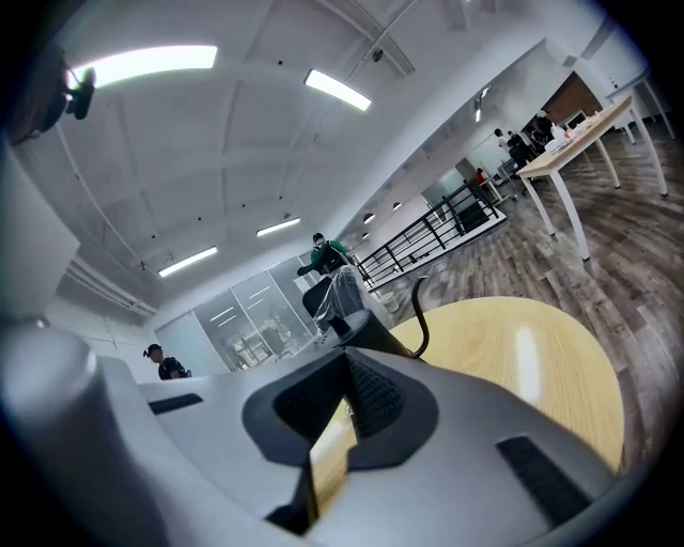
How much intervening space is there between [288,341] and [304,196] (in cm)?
421.5

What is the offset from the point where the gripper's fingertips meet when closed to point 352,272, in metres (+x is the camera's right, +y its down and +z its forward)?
(0.065, -0.046, 0.908)

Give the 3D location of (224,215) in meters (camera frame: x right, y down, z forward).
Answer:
(-2.875, -1.381, 3.309)

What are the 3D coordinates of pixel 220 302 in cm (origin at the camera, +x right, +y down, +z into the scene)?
(-317.8, 81.0, 357.8)

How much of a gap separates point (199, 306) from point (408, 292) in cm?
486.1

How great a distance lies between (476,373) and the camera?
0.187m

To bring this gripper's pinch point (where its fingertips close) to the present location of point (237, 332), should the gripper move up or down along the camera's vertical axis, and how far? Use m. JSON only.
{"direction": "down", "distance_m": 1.483}

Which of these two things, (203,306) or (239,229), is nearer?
(203,306)

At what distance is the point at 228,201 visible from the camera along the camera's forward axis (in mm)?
3061

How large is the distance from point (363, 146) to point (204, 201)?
369.5 centimetres

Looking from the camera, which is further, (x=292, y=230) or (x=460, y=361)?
(x=292, y=230)

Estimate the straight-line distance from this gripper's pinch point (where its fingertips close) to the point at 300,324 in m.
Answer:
4.633

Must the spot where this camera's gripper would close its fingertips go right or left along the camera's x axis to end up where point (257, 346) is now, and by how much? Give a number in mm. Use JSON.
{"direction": "left", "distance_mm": 2151}

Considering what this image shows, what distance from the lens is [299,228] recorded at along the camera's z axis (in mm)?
5603

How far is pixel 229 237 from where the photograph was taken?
3.995 m

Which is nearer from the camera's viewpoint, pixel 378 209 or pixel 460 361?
pixel 460 361

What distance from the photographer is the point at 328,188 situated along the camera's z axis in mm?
4365

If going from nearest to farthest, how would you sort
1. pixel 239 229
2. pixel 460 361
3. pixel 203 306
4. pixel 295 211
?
pixel 460 361 → pixel 203 306 → pixel 239 229 → pixel 295 211

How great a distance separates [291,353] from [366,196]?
4511 millimetres

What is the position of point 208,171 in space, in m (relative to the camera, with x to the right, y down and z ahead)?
(-2.427, -1.822, 2.139)

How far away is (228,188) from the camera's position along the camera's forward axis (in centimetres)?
277.1

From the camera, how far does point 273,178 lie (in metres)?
3.342

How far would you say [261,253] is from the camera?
4632mm

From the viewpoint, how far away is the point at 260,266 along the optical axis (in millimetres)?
4462

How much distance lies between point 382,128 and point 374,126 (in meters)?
0.182

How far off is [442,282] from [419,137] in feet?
9.118

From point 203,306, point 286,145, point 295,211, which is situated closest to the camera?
point 286,145
